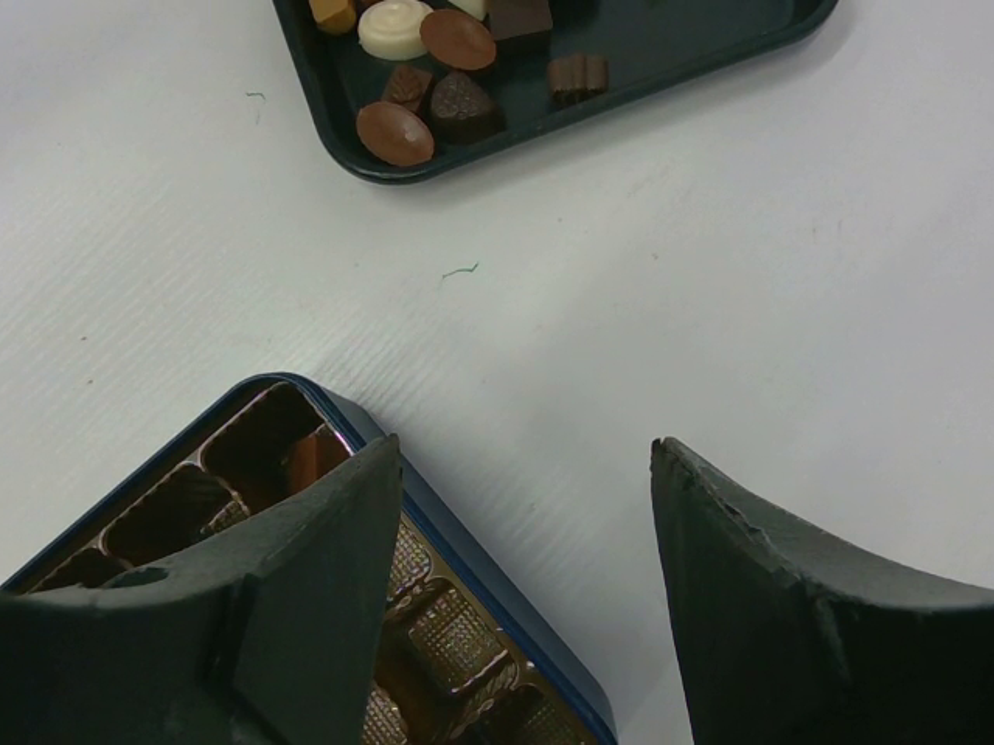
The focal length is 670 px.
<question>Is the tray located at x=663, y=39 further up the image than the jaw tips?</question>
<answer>Yes</answer>
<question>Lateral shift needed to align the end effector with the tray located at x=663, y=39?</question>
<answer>Right 0.063 m</answer>
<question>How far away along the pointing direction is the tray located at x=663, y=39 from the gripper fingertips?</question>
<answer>About 0.234 m</answer>
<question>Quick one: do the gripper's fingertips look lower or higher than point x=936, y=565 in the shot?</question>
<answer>Higher</answer>
